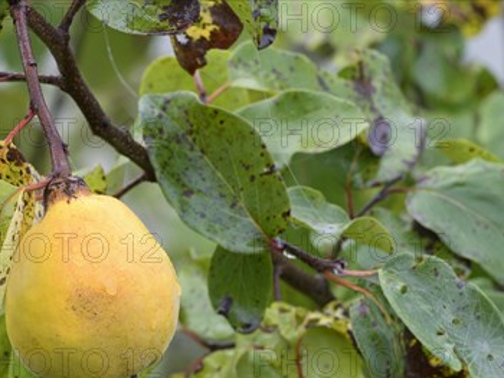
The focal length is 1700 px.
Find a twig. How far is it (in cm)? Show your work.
Pixel: (85, 94)
Edges: (25, 6), (147, 178)
Size in the image = √((147 − 25)² + (178 − 6)²) = 211 px
Actual size ≈ 9.1 cm
Depth = focal length × actual size ÷ size in the image = 1700 × 9.1 ÷ 211 = 73.3 cm
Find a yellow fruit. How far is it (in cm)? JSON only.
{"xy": [90, 295], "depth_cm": 62.4}
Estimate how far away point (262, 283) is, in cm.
78.2
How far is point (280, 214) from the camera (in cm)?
76.4
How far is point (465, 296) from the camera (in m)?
0.725
